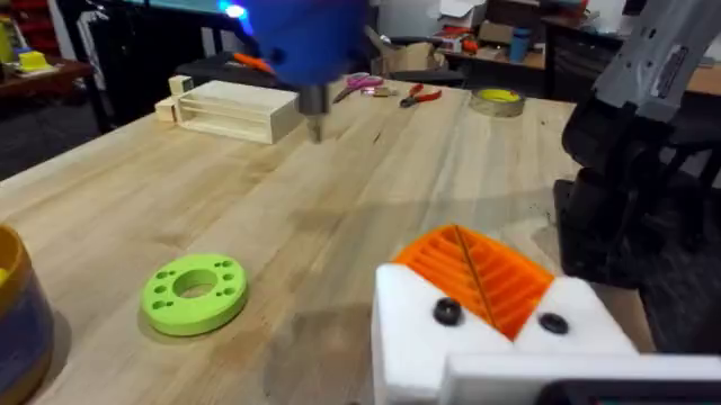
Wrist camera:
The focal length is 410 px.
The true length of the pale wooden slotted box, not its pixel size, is 8 in.
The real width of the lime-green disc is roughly 3 in.
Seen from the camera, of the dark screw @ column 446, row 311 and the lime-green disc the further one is the lime-green disc.
